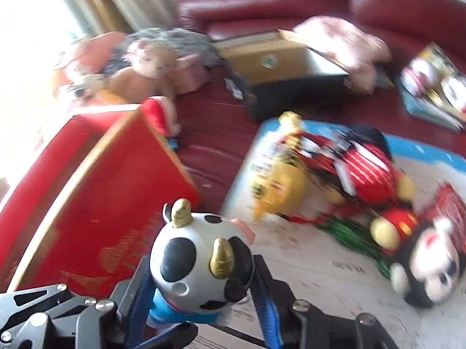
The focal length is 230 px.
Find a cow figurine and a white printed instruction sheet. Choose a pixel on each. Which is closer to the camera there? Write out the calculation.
Cow figurine: pixel (202, 265), depth ≈ 8.8 cm
White printed instruction sheet: pixel (372, 296), depth ≈ 25.2 cm
Comparison: 8.8 < 25.2
Closer to the camera: cow figurine
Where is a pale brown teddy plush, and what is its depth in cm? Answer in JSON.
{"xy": [145, 68], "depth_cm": 69.6}
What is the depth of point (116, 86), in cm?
74.6
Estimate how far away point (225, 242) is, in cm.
8.9
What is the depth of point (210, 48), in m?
0.989
